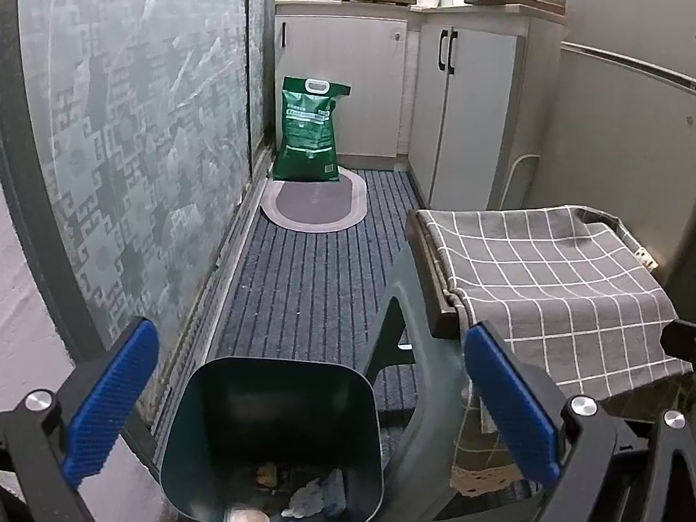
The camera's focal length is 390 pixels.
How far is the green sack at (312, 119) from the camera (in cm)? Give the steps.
Actual span ≈ 42.0 cm
Opposite edges: (306, 180), (317, 79)
Span in pixels = √((317 − 306)² + (180 − 79)²) = 102 px
Distance from the camera = focal length × actual span ÷ span in pixels = 390 × 42.0 ÷ 102 = 160.6 cm
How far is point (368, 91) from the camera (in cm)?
153.7
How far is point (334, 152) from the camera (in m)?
1.57
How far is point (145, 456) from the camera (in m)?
0.42
